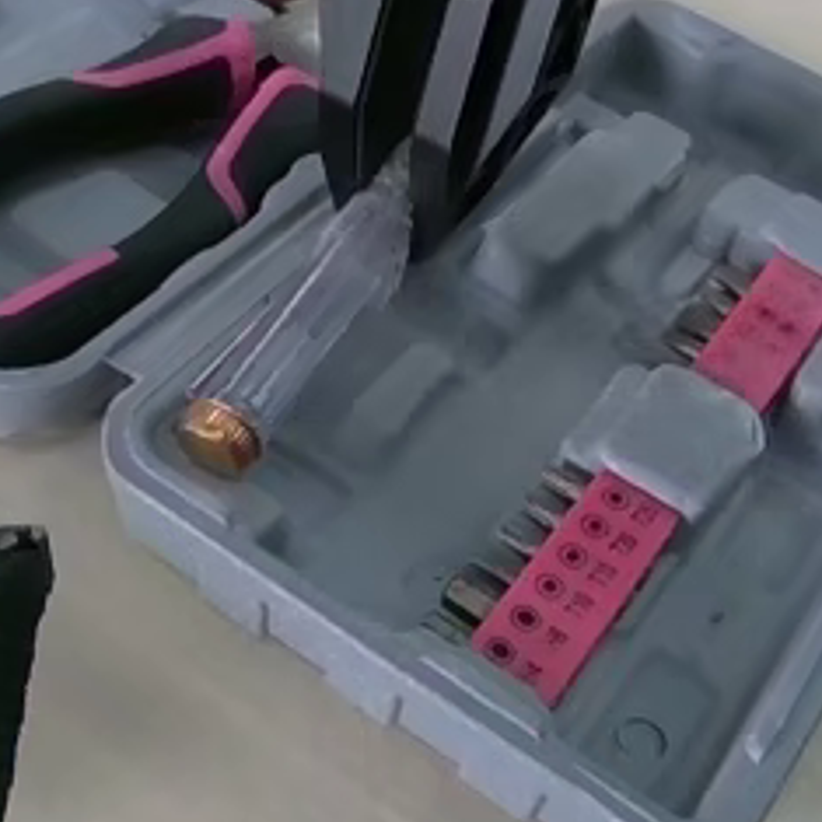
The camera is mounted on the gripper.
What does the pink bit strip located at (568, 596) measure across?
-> 1.6 cm.
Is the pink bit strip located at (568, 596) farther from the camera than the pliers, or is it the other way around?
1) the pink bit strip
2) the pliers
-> 2
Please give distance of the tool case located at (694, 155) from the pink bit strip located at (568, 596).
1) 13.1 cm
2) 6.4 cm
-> 1
